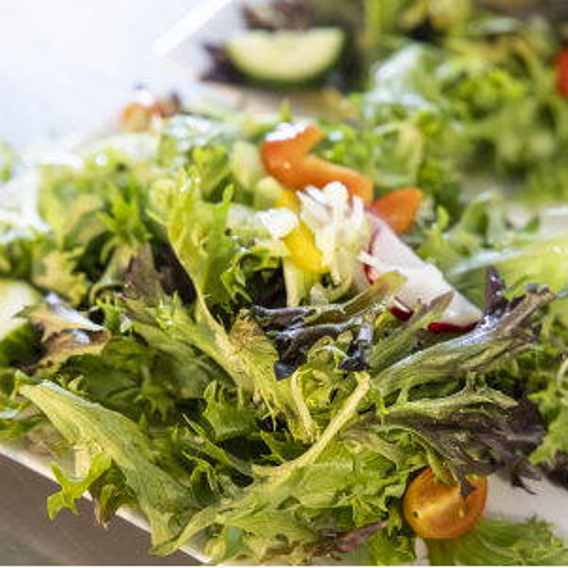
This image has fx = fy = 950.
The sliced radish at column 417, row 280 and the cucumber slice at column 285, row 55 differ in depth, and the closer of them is the sliced radish.
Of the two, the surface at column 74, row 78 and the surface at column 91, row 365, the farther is the surface at column 74, row 78.
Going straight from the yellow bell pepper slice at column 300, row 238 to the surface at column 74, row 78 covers 9.0 in.
